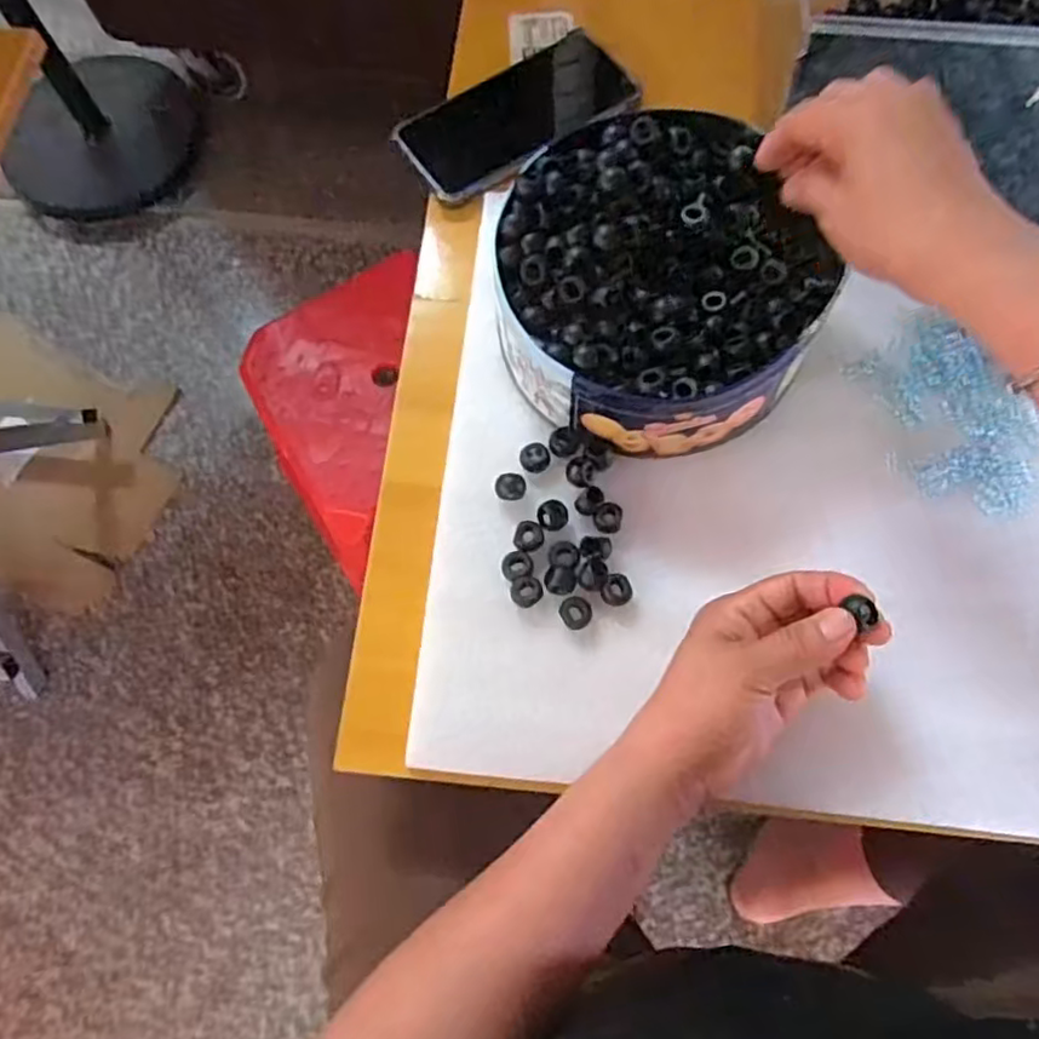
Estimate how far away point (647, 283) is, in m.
0.393
